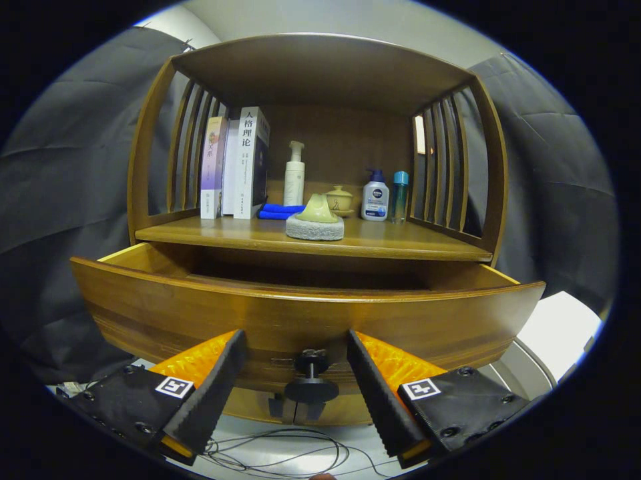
Query: Tell me: the small lidded pot near (x=339, y=198) or the spot at pixel (x=376, y=319), which is nearer the camera?
Result: the spot at pixel (x=376, y=319)
